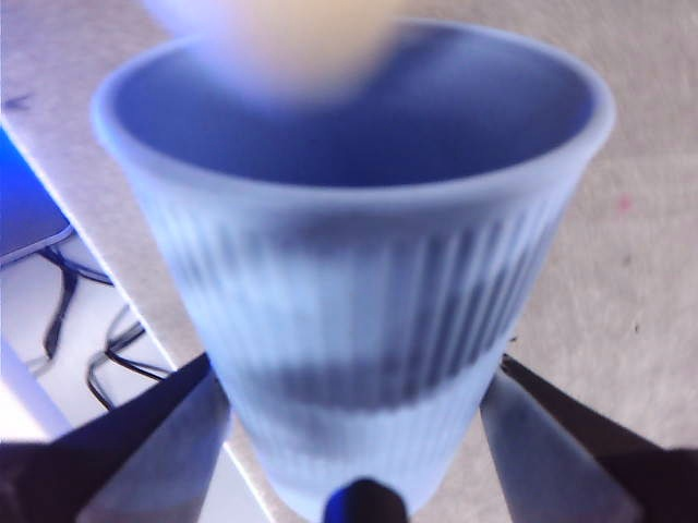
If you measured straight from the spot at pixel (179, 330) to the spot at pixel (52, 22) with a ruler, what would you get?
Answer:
121 mm.
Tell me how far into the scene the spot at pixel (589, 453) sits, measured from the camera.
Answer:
80 mm.
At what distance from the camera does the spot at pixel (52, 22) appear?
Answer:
160 mm.
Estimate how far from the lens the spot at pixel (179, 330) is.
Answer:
209 mm.
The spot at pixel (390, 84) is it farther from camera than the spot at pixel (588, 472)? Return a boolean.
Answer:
True
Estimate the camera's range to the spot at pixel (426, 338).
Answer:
73 mm.
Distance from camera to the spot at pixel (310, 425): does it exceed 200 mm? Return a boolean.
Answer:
False
